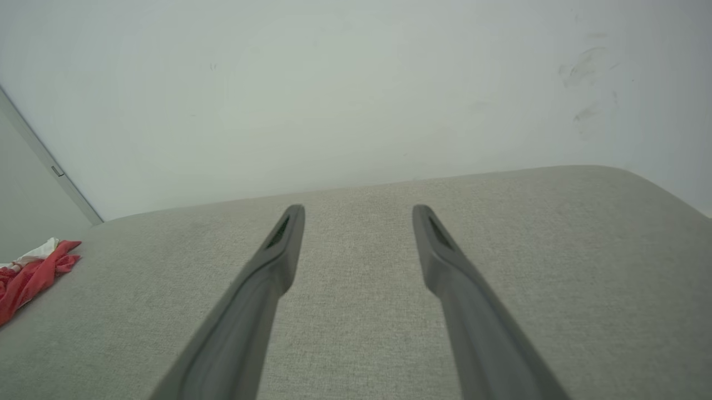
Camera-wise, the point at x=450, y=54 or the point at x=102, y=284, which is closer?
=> the point at x=102, y=284
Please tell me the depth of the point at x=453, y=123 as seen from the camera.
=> 22.7 inches
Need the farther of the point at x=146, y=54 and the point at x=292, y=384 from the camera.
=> the point at x=146, y=54
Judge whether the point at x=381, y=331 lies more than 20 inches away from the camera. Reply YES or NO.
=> NO
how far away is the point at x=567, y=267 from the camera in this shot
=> 10.0 inches
